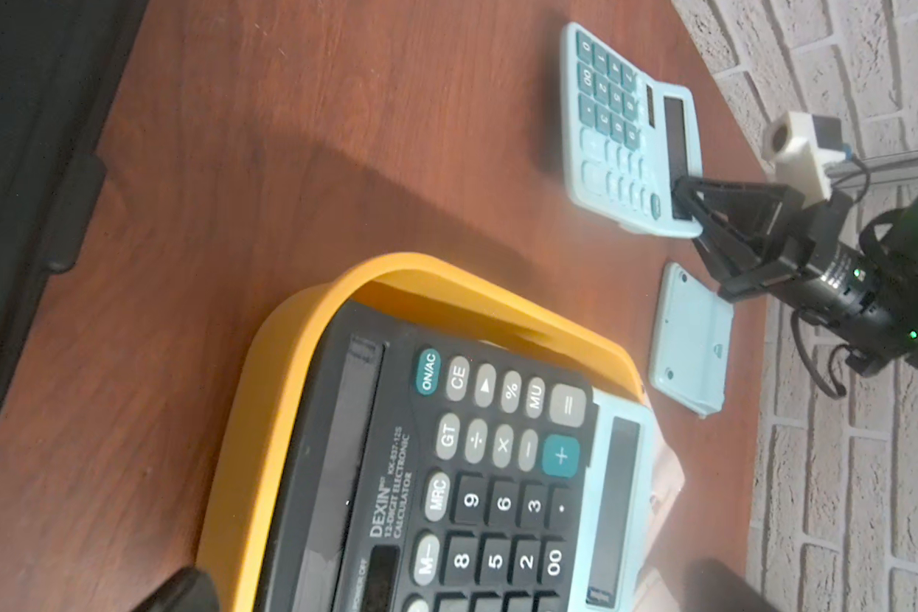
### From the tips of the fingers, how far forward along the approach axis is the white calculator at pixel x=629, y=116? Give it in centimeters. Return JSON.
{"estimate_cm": 32.5}

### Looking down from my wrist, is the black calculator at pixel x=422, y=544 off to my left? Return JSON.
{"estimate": true}

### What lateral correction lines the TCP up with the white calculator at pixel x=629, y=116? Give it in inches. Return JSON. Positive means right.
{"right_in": 5.2}

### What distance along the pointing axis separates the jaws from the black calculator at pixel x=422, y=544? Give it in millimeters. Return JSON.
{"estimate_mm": 64}

